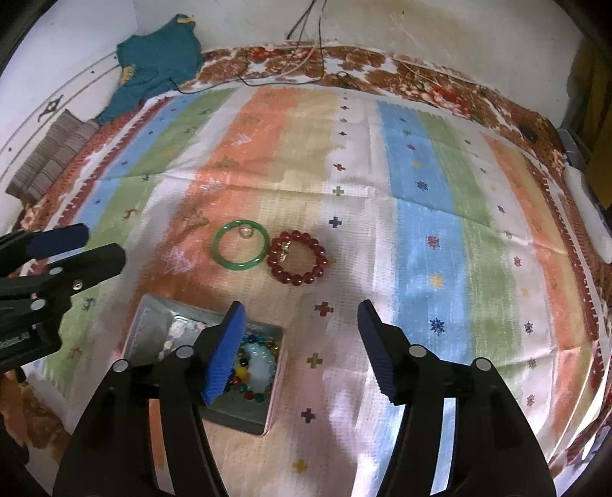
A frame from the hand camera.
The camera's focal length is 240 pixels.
The distance between the lens and point (333, 101) is 48.7 cm.
The scene depth at point (218, 155) is 37.7 cm.
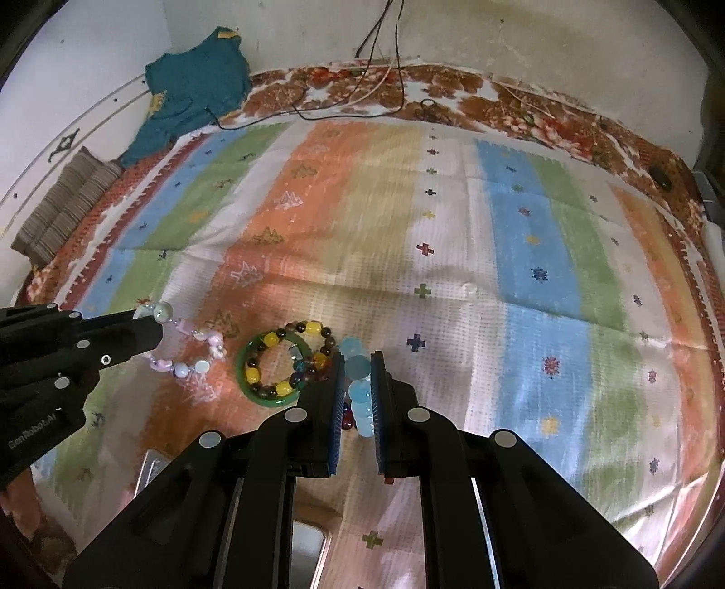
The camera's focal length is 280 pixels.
The distance between the lens and point (337, 126) is 47.9 cm.
The scene depth at point (283, 241) is 31.9 cm.
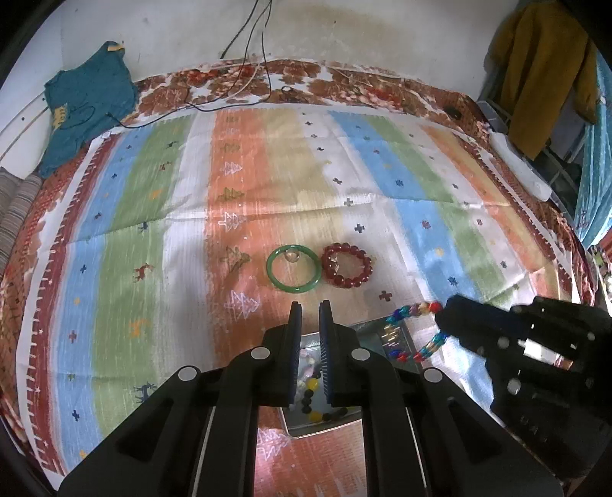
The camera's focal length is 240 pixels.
The distance between the lens and point (148, 121) is 48.0 cm.
The scene depth at point (268, 132) is 48.3 cm.
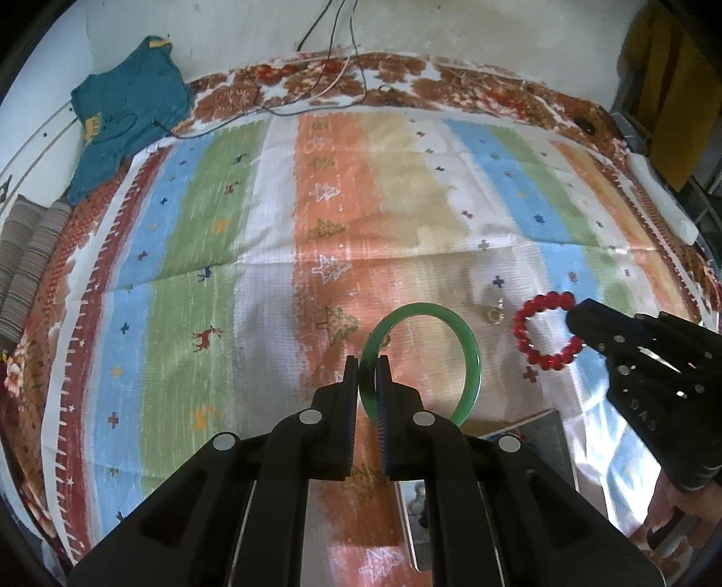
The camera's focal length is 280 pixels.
The distance between the lens and point (557, 379) is 24.2 cm.
The scene depth at point (361, 491) is 18.9 cm.
